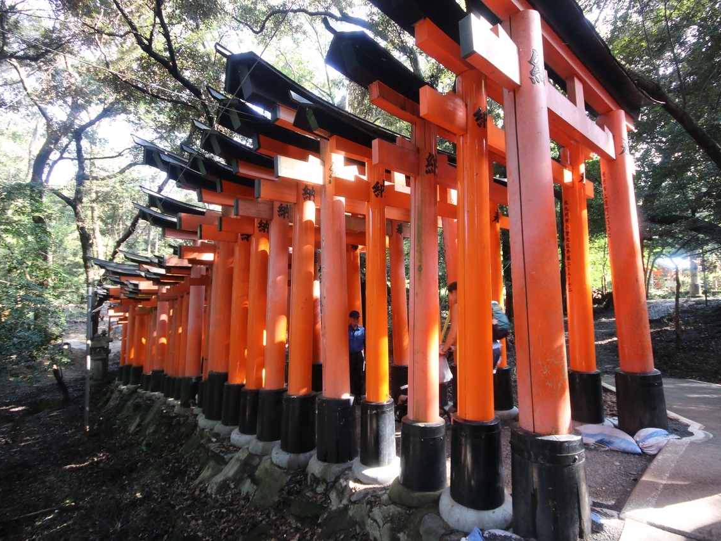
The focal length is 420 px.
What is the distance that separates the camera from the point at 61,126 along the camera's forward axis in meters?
15.0

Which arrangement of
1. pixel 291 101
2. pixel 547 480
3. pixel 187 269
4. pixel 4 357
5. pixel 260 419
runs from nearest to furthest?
pixel 547 480 < pixel 291 101 < pixel 260 419 < pixel 4 357 < pixel 187 269

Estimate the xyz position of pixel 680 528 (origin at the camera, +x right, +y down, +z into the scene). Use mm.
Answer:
(2104, 1694, 2735)

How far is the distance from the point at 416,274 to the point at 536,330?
1365 mm

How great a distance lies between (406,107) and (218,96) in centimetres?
294

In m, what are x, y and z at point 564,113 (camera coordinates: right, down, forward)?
(1.85, -1.42, 3.78)

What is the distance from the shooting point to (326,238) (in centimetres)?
506

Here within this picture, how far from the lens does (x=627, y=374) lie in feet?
15.3

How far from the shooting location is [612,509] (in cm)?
326

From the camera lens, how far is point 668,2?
8.92 meters

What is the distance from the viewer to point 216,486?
237 inches

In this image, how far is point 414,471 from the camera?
12.5 ft

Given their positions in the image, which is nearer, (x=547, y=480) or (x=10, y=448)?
(x=547, y=480)

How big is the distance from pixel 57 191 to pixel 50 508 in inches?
441

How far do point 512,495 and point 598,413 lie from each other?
2727 mm

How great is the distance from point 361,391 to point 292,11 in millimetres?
9410

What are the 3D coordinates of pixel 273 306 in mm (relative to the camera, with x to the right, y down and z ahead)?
(-1252, 511, 6042)

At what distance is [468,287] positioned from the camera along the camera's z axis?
3468mm

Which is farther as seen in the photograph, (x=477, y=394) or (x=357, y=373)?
(x=357, y=373)

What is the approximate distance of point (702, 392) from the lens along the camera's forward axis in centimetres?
695

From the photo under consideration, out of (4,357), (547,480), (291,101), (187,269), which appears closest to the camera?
(547,480)

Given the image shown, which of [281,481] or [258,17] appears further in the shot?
[258,17]

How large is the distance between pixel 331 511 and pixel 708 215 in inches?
405
